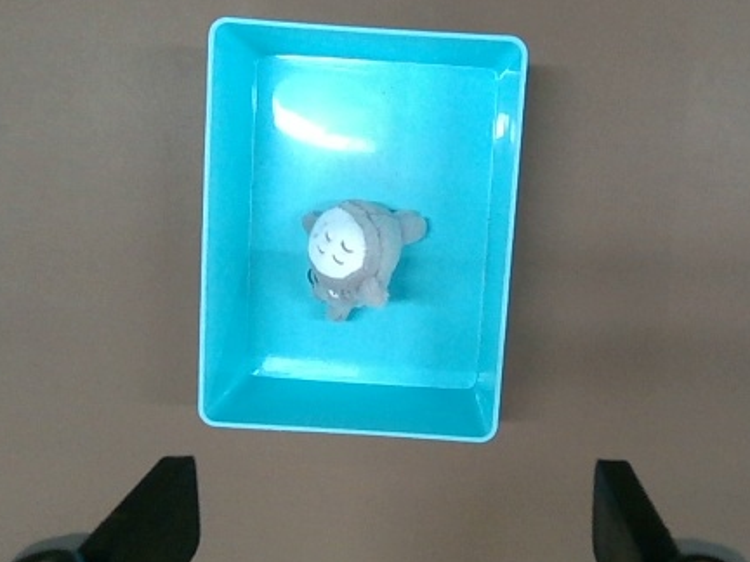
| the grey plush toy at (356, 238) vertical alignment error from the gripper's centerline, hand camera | 34 mm up |
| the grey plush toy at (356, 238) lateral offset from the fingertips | 56 mm left |
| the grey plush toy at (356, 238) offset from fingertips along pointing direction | 388 mm |
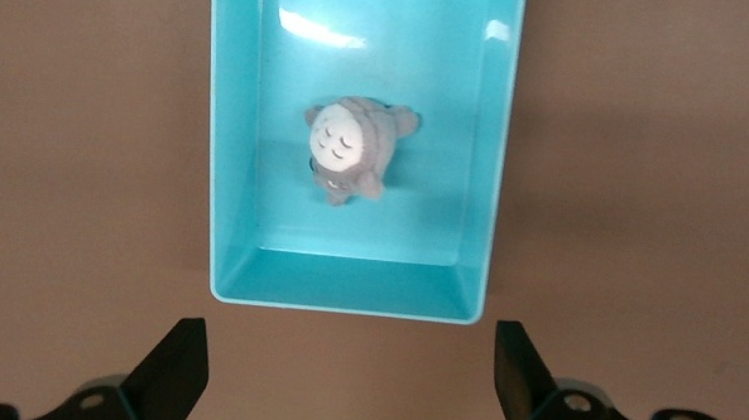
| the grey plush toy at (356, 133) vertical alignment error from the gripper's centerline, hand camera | 66 mm up |
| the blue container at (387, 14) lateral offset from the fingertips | 15 mm right |
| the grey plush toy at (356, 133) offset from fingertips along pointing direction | 264 mm |
